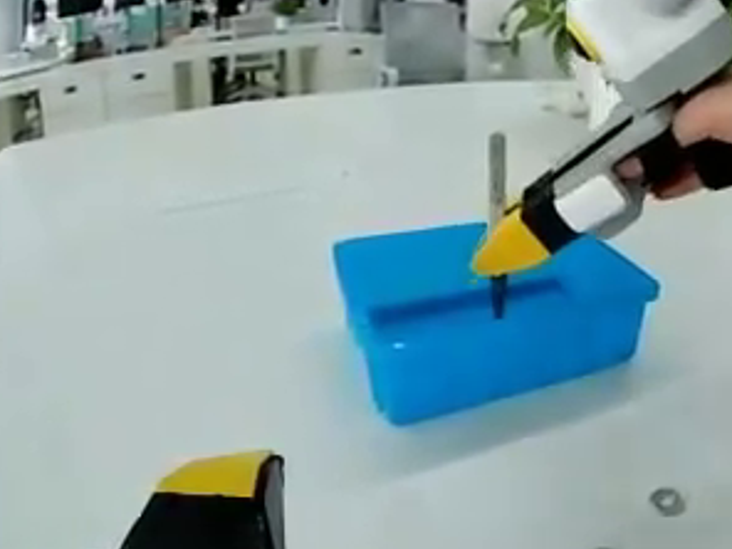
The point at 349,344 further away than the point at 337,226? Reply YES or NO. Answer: NO.
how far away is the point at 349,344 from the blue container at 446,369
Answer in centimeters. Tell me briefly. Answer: The distance separating the blue container at 446,369 and the point at 349,344 is roughly 9.8 centimetres.
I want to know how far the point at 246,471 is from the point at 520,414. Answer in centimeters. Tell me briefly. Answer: The distance from the point at 246,471 to the point at 520,414 is 19.4 centimetres.
